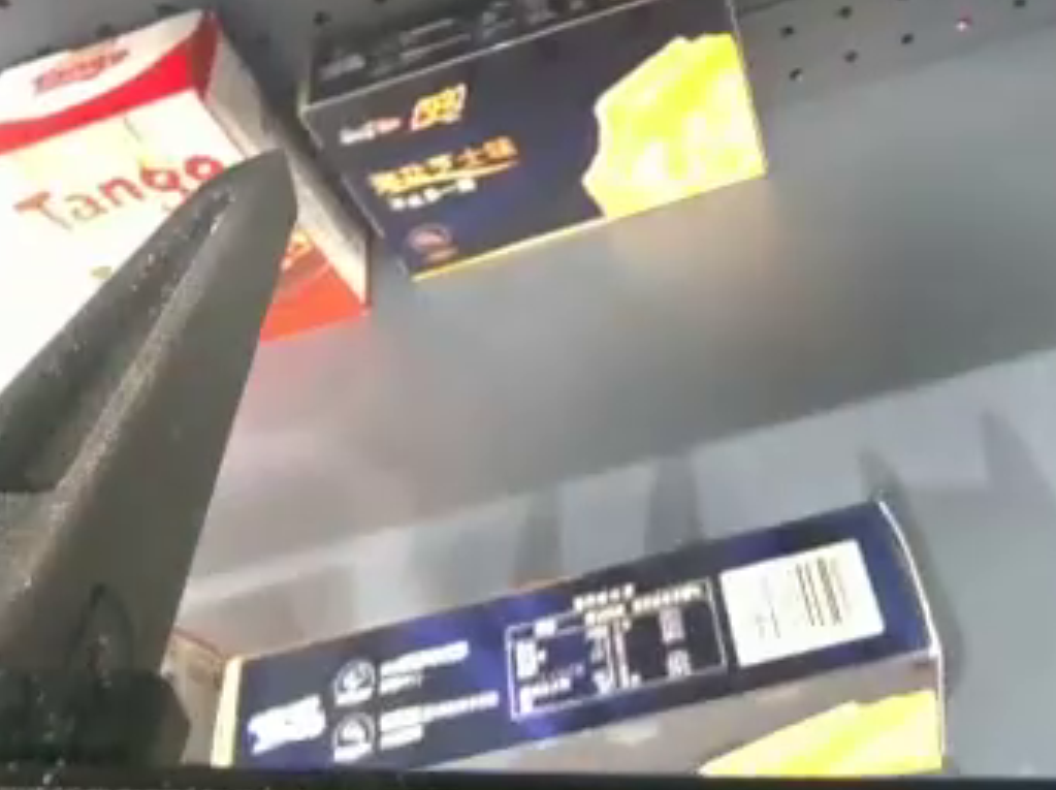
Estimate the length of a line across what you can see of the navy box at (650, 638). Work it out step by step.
Physical size ≈ 12.7 cm
Opposite edges: (348, 638), (933, 638)
Size in pixels = 933 - 348 = 585 px
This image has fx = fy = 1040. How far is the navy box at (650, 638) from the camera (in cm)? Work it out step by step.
Depth = focal length * physical size / size in pixels = 1040 * 12.7 / 585 = 22.6 cm
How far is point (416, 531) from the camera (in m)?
0.371
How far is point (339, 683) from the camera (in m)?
0.229
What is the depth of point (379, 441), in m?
0.399
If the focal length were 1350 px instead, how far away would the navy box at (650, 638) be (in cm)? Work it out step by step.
Depth = focal length * physical size / size in pixels = 1350 * 12.7 / 585 = 29.3 cm
